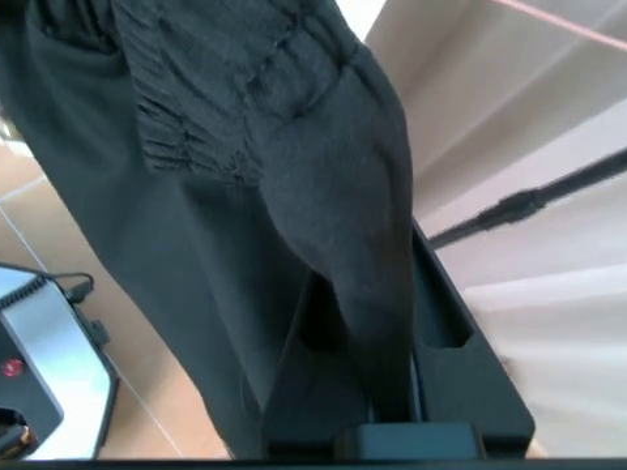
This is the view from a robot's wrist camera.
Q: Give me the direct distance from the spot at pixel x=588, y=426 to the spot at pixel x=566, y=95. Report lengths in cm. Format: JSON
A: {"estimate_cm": 86}
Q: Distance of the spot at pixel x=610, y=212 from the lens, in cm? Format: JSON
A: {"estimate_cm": 66}
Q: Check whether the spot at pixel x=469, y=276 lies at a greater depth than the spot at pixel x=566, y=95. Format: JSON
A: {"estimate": true}
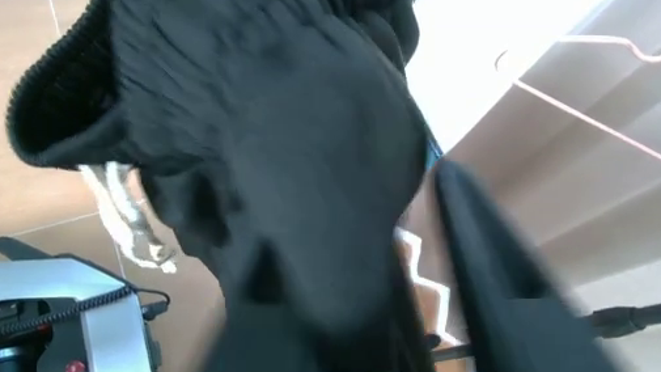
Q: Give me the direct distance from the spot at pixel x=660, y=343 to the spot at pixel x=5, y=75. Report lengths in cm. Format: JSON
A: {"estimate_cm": 170}
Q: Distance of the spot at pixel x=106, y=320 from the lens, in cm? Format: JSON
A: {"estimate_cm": 82}
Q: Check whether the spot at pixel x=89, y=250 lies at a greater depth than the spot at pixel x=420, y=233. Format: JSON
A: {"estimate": false}
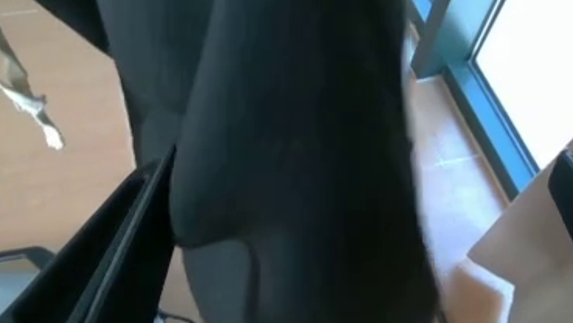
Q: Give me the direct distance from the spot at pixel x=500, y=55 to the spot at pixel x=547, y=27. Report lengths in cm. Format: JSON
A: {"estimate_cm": 20}
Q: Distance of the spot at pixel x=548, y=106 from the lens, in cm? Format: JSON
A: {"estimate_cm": 123}
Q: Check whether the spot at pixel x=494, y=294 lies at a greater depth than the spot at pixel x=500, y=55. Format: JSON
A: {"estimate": false}
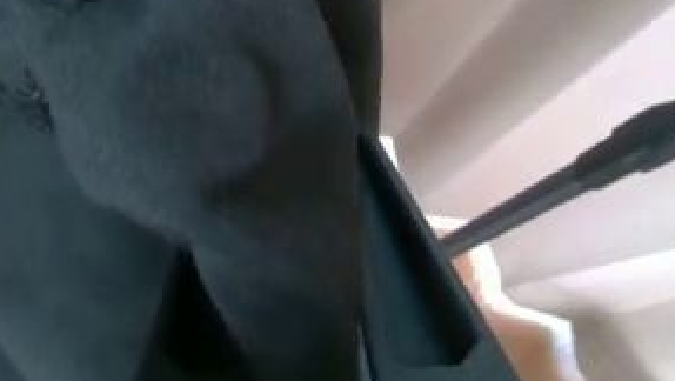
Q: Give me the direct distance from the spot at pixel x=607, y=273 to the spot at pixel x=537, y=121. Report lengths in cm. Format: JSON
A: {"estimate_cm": 27}
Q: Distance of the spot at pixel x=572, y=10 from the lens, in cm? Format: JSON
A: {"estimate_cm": 78}
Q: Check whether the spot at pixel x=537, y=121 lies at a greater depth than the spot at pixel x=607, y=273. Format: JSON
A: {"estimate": false}
